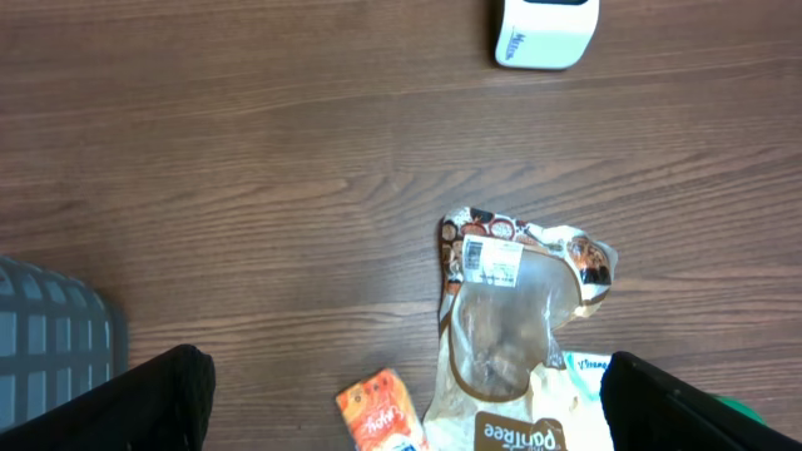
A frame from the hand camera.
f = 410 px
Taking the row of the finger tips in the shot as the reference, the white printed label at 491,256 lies above it.
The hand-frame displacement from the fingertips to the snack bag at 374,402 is 0.022 metres to the left, 0.196 metres down and 0.158 metres forward.
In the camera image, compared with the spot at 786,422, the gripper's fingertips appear higher.
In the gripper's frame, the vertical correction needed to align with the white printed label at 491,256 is 0.093 metres down.
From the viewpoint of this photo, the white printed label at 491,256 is 0.326 metres away.
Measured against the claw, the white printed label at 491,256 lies right.
